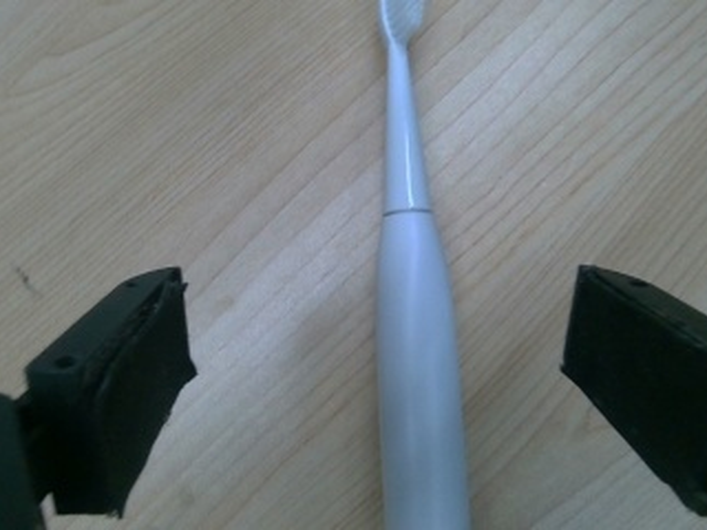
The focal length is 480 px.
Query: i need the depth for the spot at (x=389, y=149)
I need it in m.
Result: Roughly 0.16m from the viewpoint.
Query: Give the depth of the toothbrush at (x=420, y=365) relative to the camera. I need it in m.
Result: About 0.14m from the camera.
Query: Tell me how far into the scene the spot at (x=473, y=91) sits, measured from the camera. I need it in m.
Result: I'd say 0.17m.
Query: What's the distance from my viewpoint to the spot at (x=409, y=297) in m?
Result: The spot at (x=409, y=297) sits about 0.14m away.
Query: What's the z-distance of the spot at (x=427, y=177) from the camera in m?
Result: Somewhere near 0.16m.
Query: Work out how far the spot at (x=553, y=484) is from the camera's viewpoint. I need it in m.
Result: I'd estimate 0.15m.
